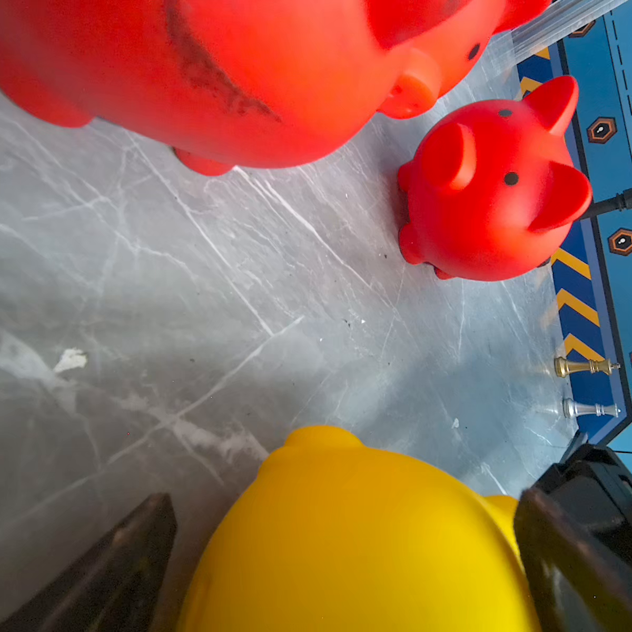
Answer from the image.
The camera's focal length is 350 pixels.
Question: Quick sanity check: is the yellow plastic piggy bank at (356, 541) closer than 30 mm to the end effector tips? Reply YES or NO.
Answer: YES.

